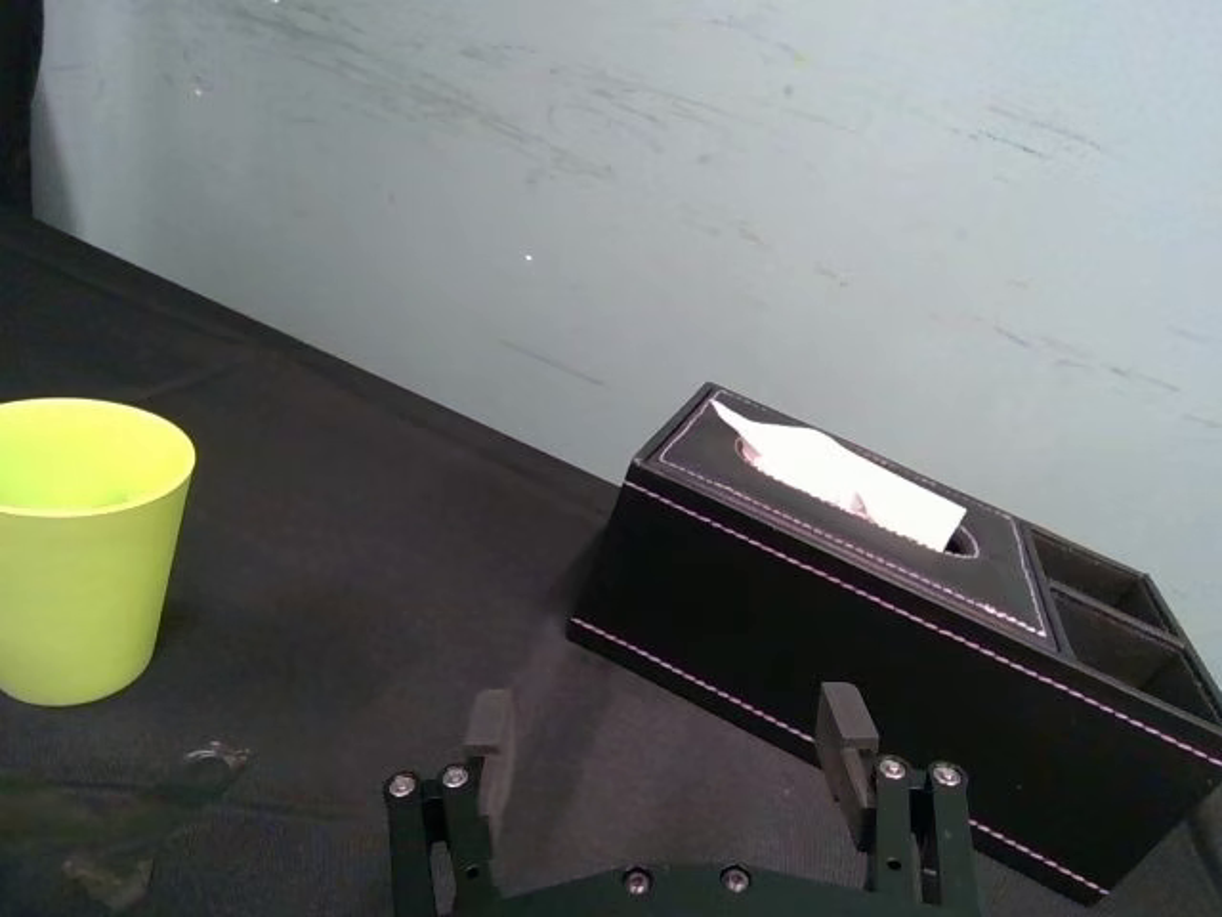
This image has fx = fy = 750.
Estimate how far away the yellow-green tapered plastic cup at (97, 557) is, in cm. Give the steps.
Physical size ≈ 9.5 cm
Endpoints: (97, 402), (97, 698)
Size in pixels = 698 − 402 = 296 px
Depth = focal length × physical size ÷ size in pixels = 750 × 9.5 ÷ 296 = 24.1 cm
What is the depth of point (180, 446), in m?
0.236
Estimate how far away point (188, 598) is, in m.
0.289
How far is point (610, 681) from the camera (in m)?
0.324
